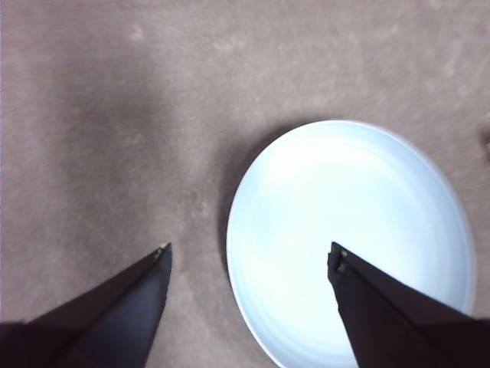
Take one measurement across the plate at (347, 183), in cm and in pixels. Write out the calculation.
Actual size ~ 19.7 cm
Edge pixels: (234, 291), (450, 188)
Size in pixels = sqrt((450 - 234)**2 + (291 - 188)**2) = 239 px
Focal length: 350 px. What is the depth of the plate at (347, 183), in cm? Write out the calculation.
Distance = focal length * actual size / size in pixels = 350 * 19.7 / 239 = 28.8 cm
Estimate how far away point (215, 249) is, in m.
0.260
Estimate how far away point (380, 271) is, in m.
0.106
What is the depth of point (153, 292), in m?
0.109
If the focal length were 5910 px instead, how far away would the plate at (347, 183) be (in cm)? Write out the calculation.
Distance = focal length * actual size / size in pixels = 5910 * 19.7 / 239 = 487.1 cm
